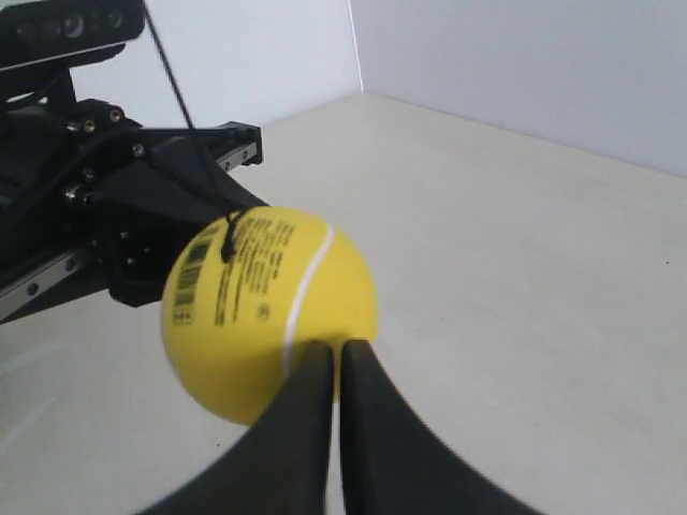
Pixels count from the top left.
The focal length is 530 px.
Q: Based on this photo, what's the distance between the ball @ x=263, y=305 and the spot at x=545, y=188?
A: approximately 54 cm
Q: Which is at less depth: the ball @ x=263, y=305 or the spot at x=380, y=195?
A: the ball @ x=263, y=305
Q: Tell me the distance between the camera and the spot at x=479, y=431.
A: approximately 33 cm
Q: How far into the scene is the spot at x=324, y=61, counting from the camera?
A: approximately 97 cm
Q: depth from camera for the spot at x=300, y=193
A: approximately 70 cm
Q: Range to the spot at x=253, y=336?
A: approximately 11 cm
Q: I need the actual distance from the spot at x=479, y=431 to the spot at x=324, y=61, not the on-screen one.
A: approximately 78 cm
